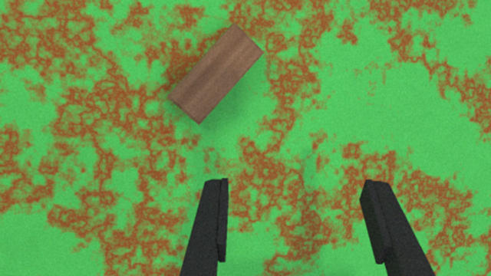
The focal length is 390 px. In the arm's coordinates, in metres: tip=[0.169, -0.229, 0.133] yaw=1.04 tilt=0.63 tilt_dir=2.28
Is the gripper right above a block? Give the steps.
Block: pixel (215, 73)
Where the gripper would land if it went straight down: (239, 144)
Gap right in the picture ≈ -0.016 m
Gap up in the picture ≈ 0.038 m
Picture right, in the arm's axes = (cos(yaw), sin(yaw)) = (cos(1.04), sin(1.04)) = (0.506, 0.862)
Picture up, in the arm's axes = (-sin(yaw), cos(yaw)) = (-0.862, 0.506)
Move = gap right * picture right + gap up * picture up = -0.016 * (0.506, 0.862) + 0.038 * (-0.862, 0.506) = (-0.041, 0.005) m
Goal = tip + move = (0.169, -0.229) + (-0.041, 0.005) = (0.128, -0.224) m
Distance to move = sqrt((-0.041)^2 + 0.005^2) = 0.041 m
Lined up (within 0.02 m)? 0.041 >= 0.02, so no
